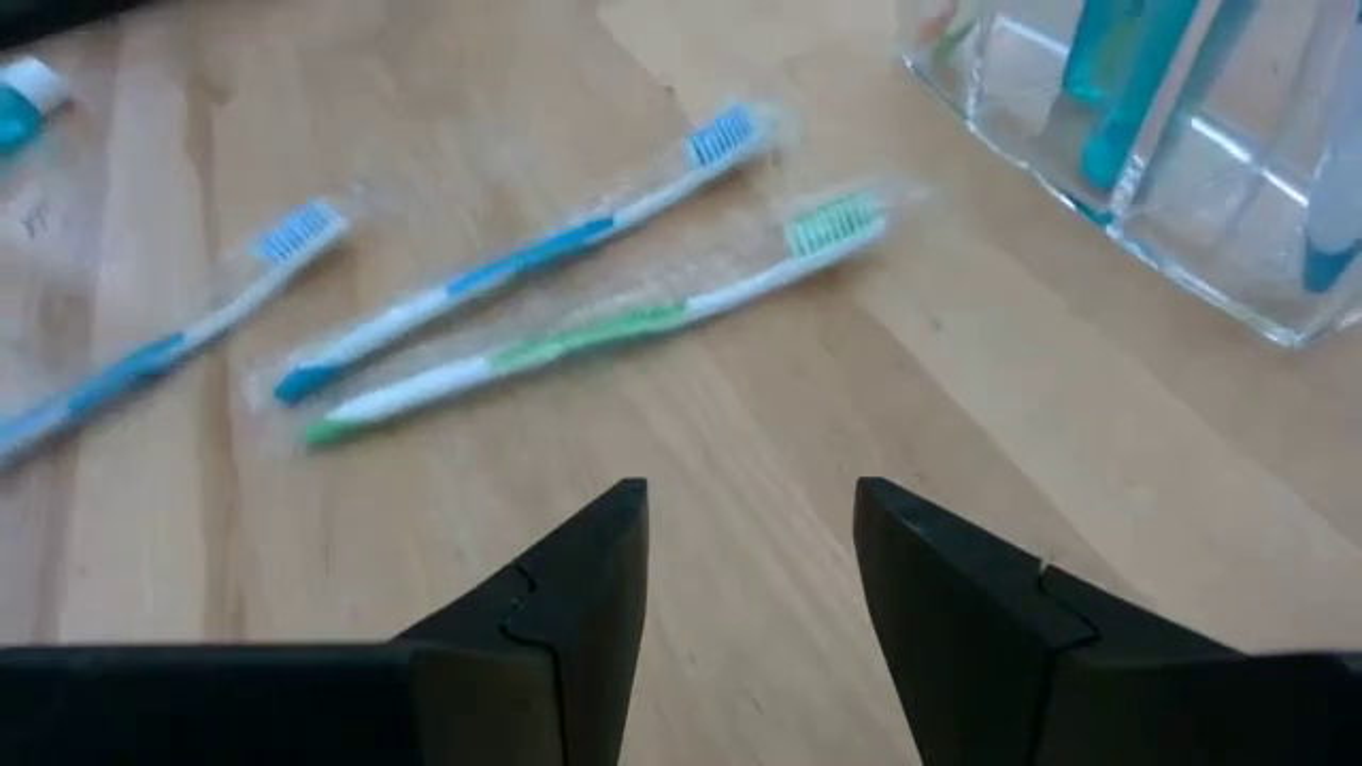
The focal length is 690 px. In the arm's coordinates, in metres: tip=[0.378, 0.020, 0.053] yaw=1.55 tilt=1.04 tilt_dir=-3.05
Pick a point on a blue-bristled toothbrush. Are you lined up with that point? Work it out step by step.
Blue-bristled toothbrush: at (735, 137)
Where the gripper would land if lowered straight down: (781, 624)
Offset right in the image ≈ 0.000 m
Offset up in the image ≈ 0.165 m
Image right, in the arm's axes = (cos(yaw), sin(yaw)) = (cos(1.55), sin(1.55)) = (0.021, 1.000)
Image up, in the arm's axes = (-sin(yaw), cos(yaw)) = (-1.000, 0.021)
Move = offset right · image right + offset up · image up = 0.000 · (0.021, 1.000) + 0.165 · (-1.000, 0.021) = (-0.165, 0.003) m
New position = tip + move = (0.378, 0.020) + (-0.165, 0.003) = (0.213, 0.023) m
Length of the move = √((-0.165)² + 0.003²) = 0.165 m
Lined up (within 0.02 m)? 0.165 ≥ 0.02, so no
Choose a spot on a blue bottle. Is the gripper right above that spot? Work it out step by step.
Blue bottle: at (35, 92)
Where the gripper would land if lowered straight down: (781, 624)
Offset right in the image ≈ -0.341 m
Offset up in the image ≈ 0.271 m
Image right, in the arm's axes = (cos(yaw), sin(yaw)) = (cos(1.55), sin(1.55)) = (0.021, 1.000)
Image up, in the arm's axes = (-sin(yaw), cos(yaw)) = (-1.000, 0.021)
Move = offset right · image right + offset up · image up = -0.341 · (0.021, 1.000) + 0.271 · (-1.000, 0.021) = (-0.278, -0.335) m
New position = tip + move = (0.378, 0.020) + (-0.278, -0.335) = (0.100, -0.315) m
Length of the move = √((-0.278)² + (-0.335)²) = 0.435 m
Lined up (within 0.02 m)? 0.435 ≥ 0.02, so no
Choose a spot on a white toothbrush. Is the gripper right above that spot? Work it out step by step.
White toothbrush: at (305, 235)
Where the gripper would land if lowered straight down: (781, 624)
Offset right in the image ≈ -0.153 m
Offset up in the image ≈ 0.139 m
Image right, in the arm's axes = (cos(yaw), sin(yaw)) = (cos(1.55), sin(1.55)) = (0.021, 1.000)
Image up, in the arm's axes = (-sin(yaw), cos(yaw)) = (-1.000, 0.021)
Move = offset right · image right + offset up · image up = -0.153 · (0.021, 1.000) + 0.139 · (-1.000, 0.021) = (-0.142, -0.150) m
New position = tip + move = (0.378, 0.020) + (-0.142, -0.150) = (0.236, -0.130) m
Length of the move = √((-0.142)² + (-0.150)²) = 0.207 m
Lined up (within 0.02 m)? 0.207 ≥ 0.02, so no
